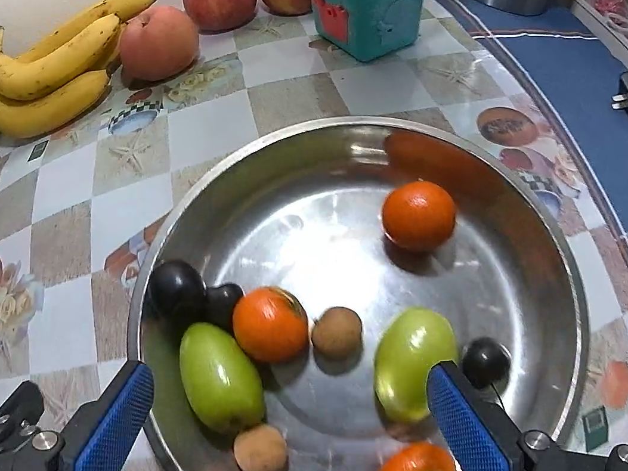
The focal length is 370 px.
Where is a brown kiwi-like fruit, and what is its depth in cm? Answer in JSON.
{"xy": [337, 332], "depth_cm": 16.7}
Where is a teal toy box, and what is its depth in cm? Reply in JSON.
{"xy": [370, 19], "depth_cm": 22.0}
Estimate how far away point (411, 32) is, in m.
0.250
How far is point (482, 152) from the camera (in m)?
0.179
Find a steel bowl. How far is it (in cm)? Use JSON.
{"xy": [287, 213], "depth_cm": 21.7}
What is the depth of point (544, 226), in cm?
16.0
